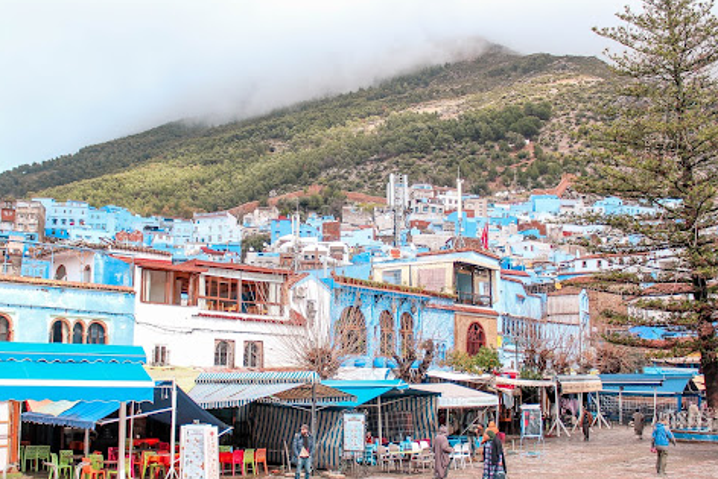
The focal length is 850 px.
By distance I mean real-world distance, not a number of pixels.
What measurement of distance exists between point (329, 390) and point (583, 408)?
733 inches

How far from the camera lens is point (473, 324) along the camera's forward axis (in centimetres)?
3615

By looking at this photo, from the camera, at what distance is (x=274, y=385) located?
64.2 feet

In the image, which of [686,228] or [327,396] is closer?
[327,396]

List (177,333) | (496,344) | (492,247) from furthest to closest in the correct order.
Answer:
(492,247) > (496,344) > (177,333)

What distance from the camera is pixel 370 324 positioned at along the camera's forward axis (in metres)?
31.4

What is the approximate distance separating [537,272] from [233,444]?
39.2 m

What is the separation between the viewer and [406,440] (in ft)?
70.0

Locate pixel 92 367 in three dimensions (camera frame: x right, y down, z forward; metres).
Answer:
(-3.44, 1.65, 10.79)

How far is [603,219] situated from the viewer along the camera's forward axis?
3041cm

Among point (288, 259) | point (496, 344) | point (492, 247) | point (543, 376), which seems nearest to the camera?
point (543, 376)

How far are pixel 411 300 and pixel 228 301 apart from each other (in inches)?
322

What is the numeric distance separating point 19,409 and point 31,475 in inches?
62.6

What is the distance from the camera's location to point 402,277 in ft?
122

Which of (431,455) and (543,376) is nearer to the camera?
(431,455)

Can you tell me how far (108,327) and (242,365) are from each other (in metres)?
5.05

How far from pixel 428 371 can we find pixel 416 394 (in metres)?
4.66

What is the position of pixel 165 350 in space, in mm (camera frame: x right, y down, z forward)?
(-5858, 3356, 25352)

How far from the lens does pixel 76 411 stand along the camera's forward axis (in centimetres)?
1828

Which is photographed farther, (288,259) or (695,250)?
(288,259)

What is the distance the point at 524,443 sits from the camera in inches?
1118

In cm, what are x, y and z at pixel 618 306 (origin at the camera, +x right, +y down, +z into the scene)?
(1511, 391, 4982)

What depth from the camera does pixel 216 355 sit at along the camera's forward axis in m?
26.7
